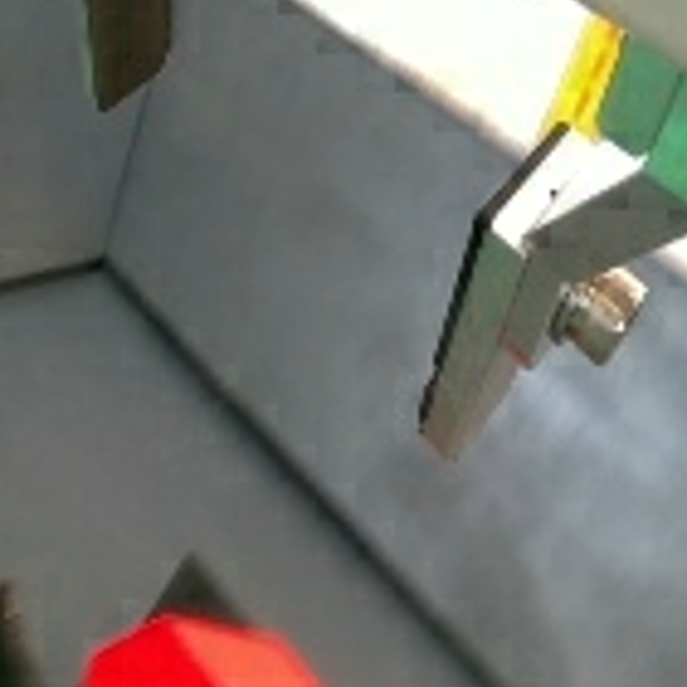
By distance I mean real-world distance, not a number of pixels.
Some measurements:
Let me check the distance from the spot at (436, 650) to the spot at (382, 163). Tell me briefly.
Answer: roughly 9.0in
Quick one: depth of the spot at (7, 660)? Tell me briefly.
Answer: The depth is 8.6in.
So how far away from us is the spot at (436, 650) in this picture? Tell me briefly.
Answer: It's roughly 15.8in from the lens.
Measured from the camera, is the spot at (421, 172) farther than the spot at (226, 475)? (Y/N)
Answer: Y
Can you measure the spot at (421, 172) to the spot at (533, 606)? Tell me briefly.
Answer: That's roughly 8.2in.
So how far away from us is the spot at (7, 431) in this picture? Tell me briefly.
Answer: 14.6in.
